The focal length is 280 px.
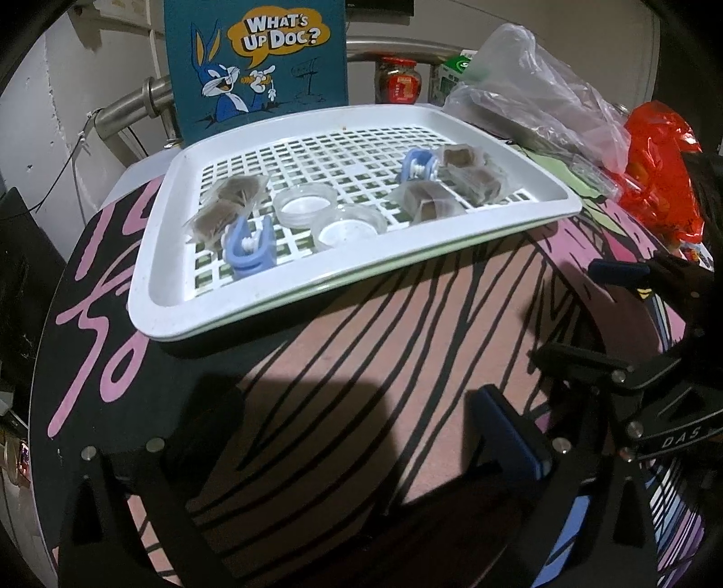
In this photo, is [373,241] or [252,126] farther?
[252,126]

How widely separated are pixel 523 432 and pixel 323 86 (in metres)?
0.46

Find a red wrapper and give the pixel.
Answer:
(660, 172)

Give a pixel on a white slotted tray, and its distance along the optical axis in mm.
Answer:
(289, 290), 101 mm

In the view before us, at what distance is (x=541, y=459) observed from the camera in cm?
5.6

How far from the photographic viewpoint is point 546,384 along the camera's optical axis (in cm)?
11.3

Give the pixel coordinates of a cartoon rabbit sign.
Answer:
[258, 64]

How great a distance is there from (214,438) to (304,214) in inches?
4.95

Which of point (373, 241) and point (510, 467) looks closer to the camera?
point (510, 467)

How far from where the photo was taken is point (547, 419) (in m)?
0.10

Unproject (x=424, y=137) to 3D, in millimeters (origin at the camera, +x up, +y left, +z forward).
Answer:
(193, -76, 269)

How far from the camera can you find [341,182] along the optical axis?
201mm

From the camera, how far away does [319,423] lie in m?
0.11

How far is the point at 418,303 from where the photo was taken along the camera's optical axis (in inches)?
5.62

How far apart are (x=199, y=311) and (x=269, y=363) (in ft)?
0.14

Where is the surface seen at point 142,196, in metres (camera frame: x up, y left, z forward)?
(0.123, 0.244, 0.225)

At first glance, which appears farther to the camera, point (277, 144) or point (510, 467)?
point (277, 144)

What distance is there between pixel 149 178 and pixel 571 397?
0.48 metres

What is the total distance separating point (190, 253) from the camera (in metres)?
0.15

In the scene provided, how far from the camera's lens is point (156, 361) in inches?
4.71
